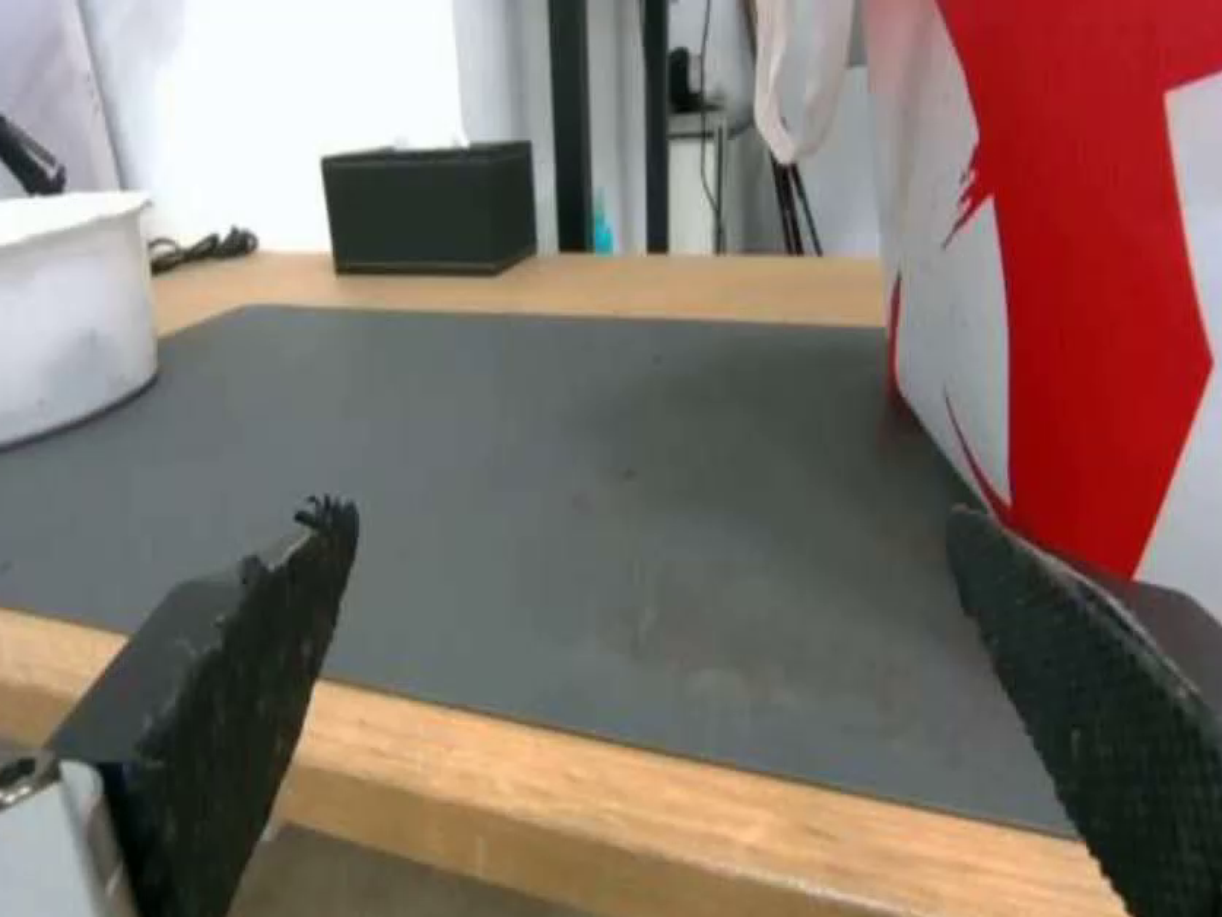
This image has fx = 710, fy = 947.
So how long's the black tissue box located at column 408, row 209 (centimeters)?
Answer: 22.8 cm.
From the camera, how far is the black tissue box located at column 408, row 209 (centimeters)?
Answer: 75.9 cm.
